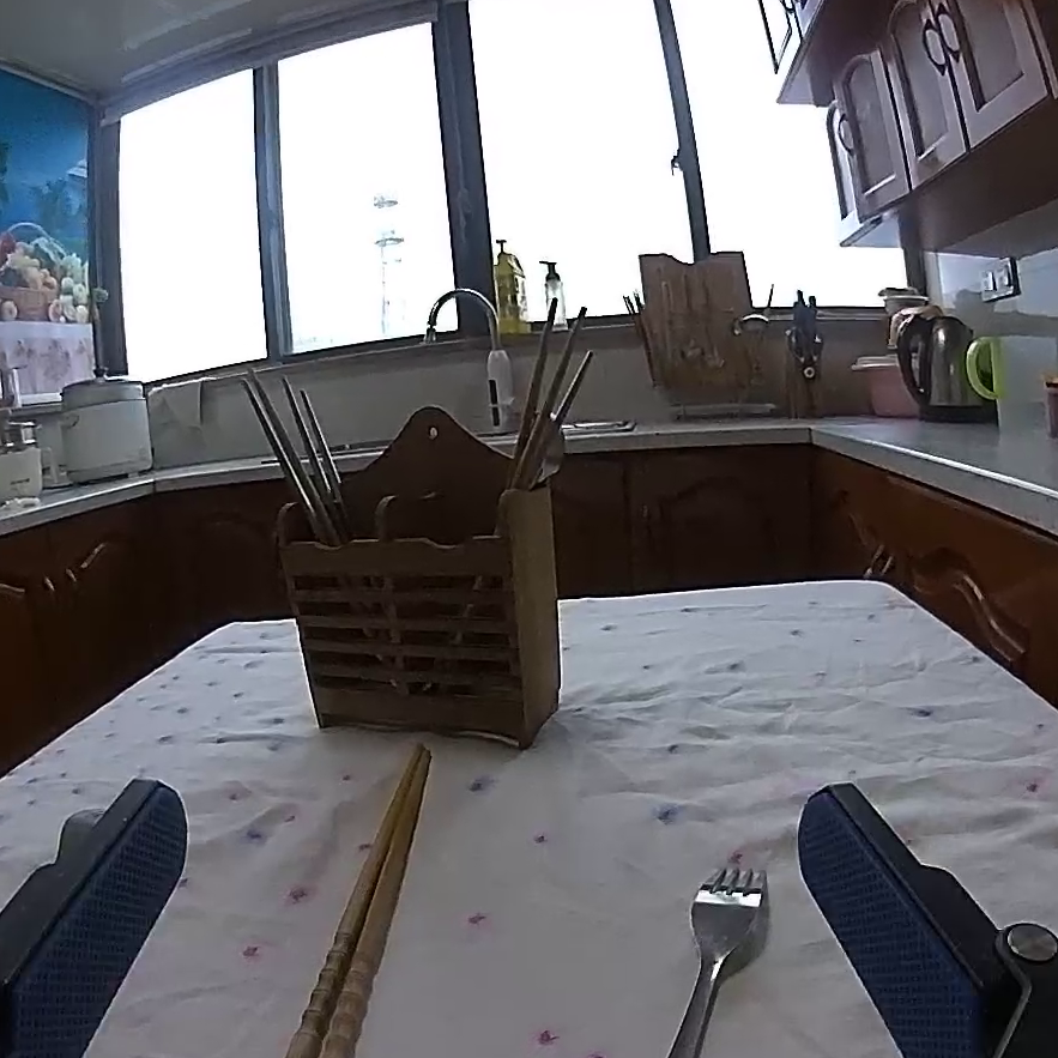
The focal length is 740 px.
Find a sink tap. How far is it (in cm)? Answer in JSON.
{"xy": [502, 400], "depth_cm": 166.3}
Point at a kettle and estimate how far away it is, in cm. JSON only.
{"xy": [935, 342], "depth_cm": 115.3}
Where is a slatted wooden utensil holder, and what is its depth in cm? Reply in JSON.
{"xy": [428, 622], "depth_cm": 36.8}
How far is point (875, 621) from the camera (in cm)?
46.5
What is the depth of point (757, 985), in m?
0.185
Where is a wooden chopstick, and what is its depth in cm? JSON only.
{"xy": [342, 1034], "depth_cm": 18.0}
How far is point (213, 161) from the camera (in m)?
1.828
